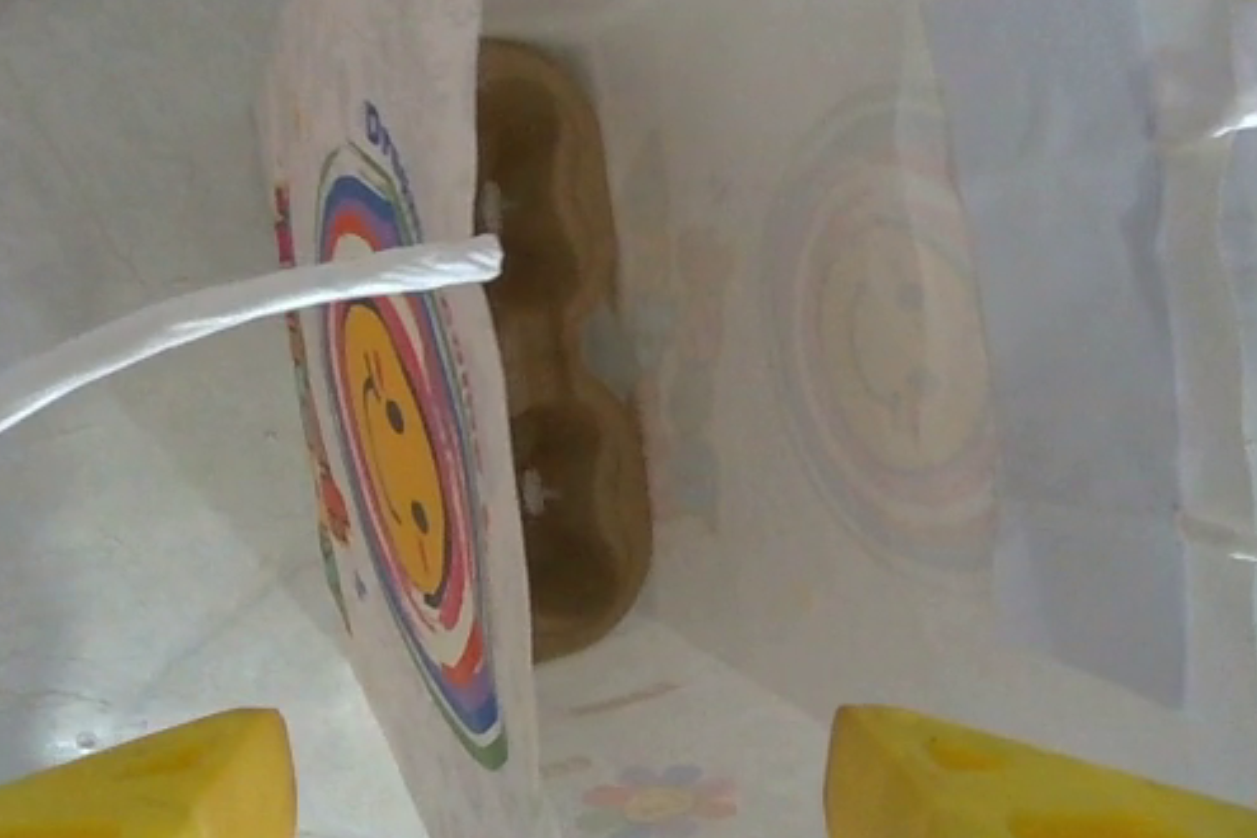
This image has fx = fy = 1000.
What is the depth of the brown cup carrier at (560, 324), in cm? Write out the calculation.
True size ≈ 21.2 cm
Edges: (524, 43), (601, 637)
Size in pixels = √((601 - 524)² + (637 - 43)²) = 599 px
Depth = focal length × true size / size in pixels = 1000 × 21.2 / 599 = 35.4 cm
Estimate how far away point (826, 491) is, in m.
0.266
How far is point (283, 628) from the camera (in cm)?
36.8
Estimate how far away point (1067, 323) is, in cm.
18.5
